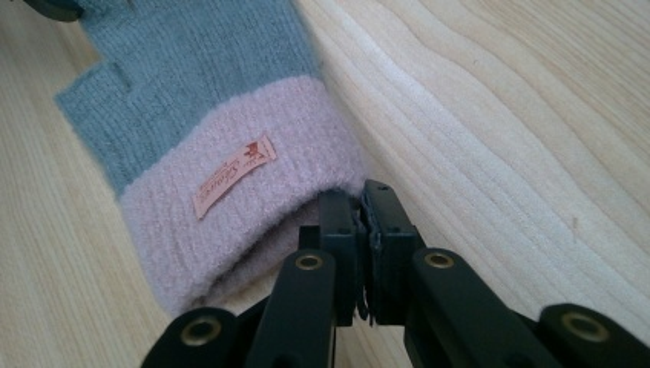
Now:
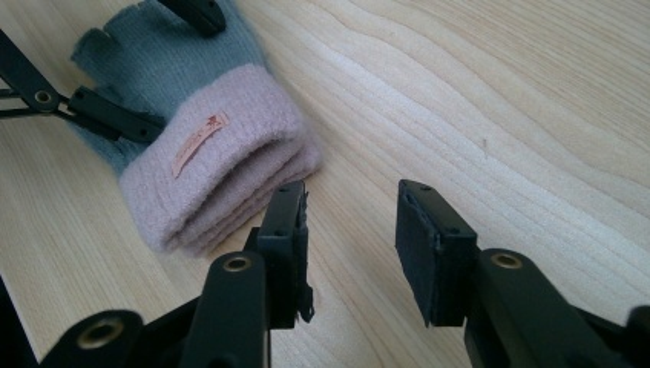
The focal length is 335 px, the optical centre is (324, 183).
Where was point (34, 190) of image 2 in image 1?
[18, 180]
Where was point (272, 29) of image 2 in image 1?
[328, 29]
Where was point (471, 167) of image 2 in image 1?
[554, 250]
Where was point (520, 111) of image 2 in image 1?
[624, 189]
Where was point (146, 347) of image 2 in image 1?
on the gripper
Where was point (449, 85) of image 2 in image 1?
[540, 140]
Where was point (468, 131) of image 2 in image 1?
[556, 203]
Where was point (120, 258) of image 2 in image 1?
[115, 284]
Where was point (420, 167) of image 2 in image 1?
[492, 239]
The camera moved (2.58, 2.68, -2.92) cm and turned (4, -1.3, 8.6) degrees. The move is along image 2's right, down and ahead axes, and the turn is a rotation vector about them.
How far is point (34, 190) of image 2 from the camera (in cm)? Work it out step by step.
Match in image 1: (18, 180)
Lens distortion: small
Without the rotation = (18, 180) rotated by (-4, 1.3, -8.6) degrees = (34, 248)
Parallax in y = 248 - 190 = 58 px
Pixels from centre = 248 - 183 = 65 px
Depth = (focal length * move down - pixels from centre * move ahead) / parallax = (335 * 2.68 - 65 * (-2.92)) / 58 = (897.8 - (-189.8)) / 58 = 1087.6 / 58 = 18.8 cm
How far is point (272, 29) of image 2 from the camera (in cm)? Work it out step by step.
Match in image 1: (328, 29)
Lens distortion: small
Without the rotation = (328, 29) rotated by (-4, 1.3, -8.6) degrees = (315, 57)
Parallax in x = 315 - 272 = 43 px
Pixels from centre = 315 - 324 = -9 px
Depth = (focal length * move right - pixels from centre * move ahead) / parallax = (335 * 2.58 - (-9) * (-2.92)) / 43 = (864.3 - 26.28) / 43 = 838.02 / 43 = 19.5 cm
